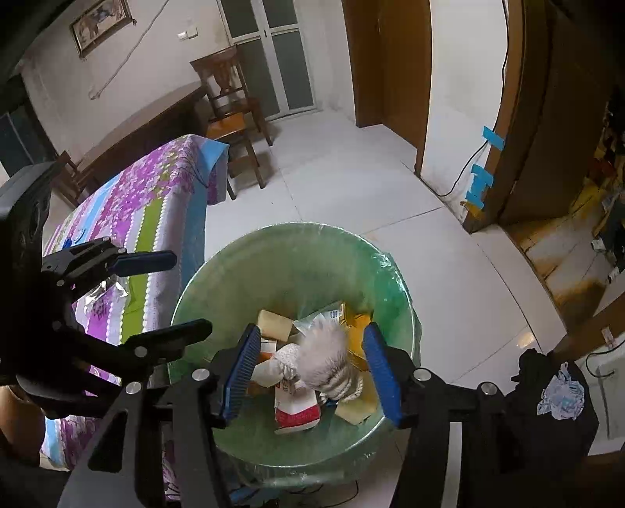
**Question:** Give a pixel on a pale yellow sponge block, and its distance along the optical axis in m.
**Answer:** [273, 322], 0.319m

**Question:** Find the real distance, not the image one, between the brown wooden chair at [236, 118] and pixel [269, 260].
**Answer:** Around 1.494m, point to point.

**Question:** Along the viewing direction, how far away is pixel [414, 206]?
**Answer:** Estimated at 1.266m.

